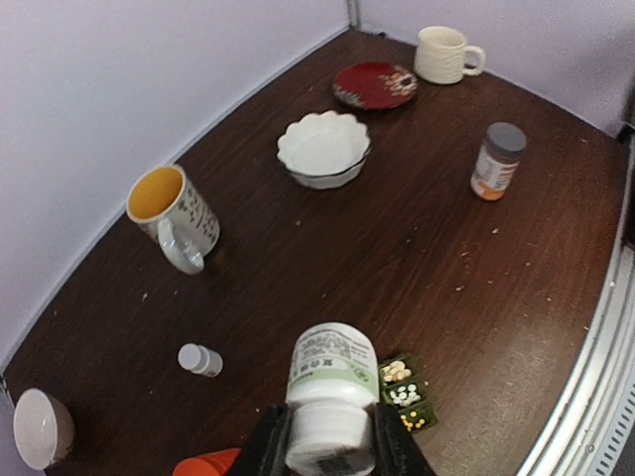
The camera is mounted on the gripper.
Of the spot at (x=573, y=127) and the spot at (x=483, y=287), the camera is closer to the spot at (x=483, y=287).
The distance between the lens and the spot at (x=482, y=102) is 538 mm.
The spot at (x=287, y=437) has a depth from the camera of 80 mm.
